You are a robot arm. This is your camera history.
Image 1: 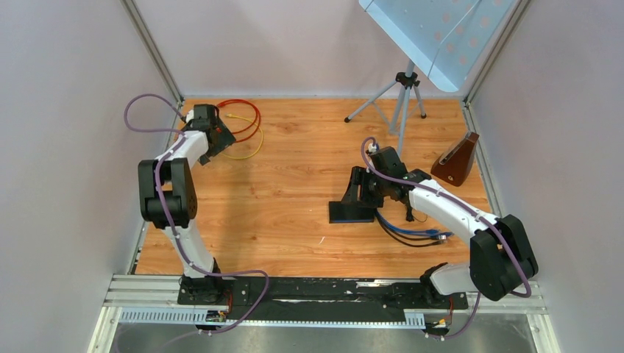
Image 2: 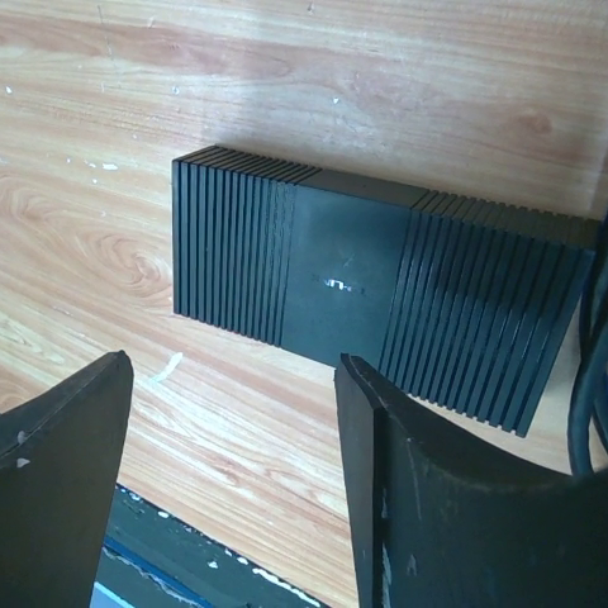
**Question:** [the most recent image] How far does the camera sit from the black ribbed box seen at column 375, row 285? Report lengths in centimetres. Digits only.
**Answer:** 17.8

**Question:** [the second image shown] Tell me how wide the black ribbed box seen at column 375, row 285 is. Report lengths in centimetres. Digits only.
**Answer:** 6.8

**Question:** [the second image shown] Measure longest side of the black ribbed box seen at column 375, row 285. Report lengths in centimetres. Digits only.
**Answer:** 13.8

